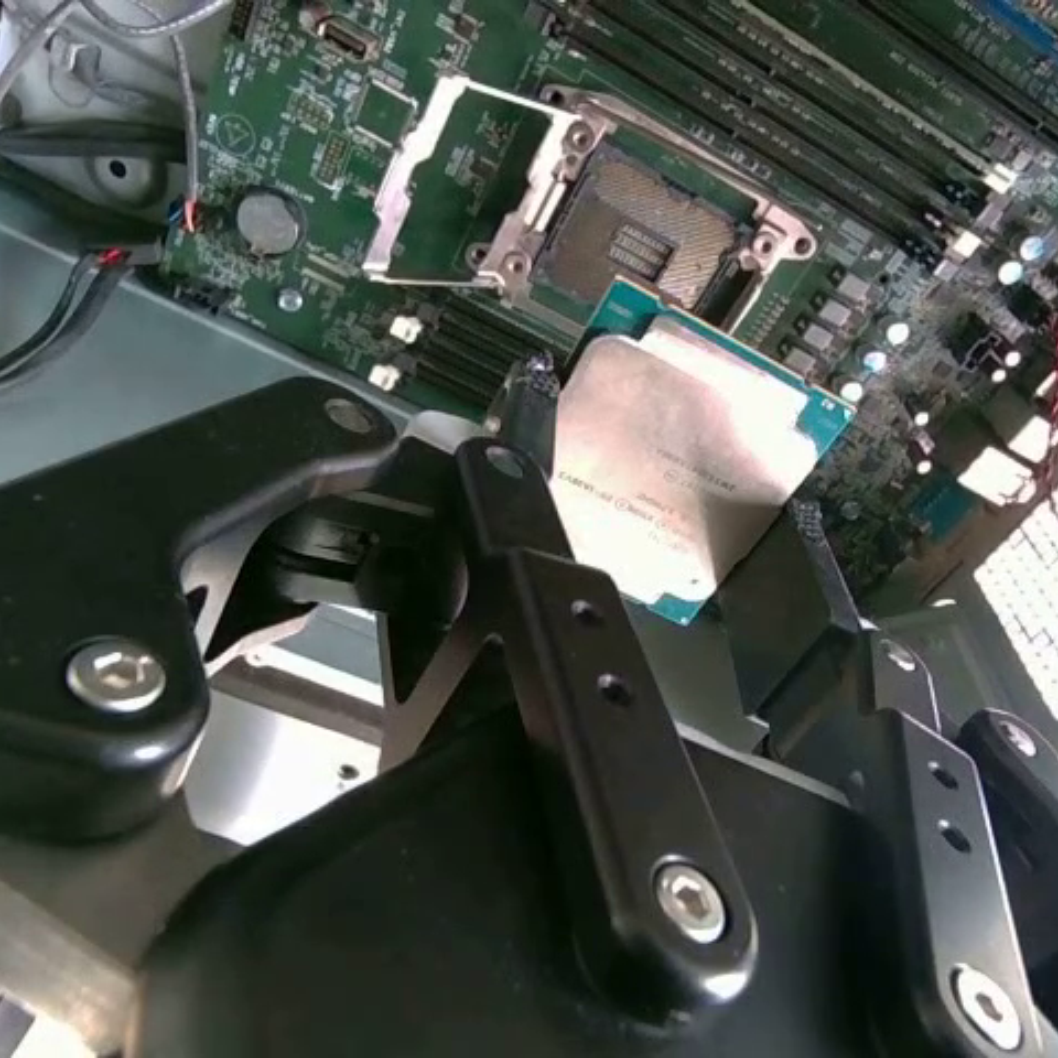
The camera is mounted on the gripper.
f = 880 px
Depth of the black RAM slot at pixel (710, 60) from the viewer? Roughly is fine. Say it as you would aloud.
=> twenty-six centimetres
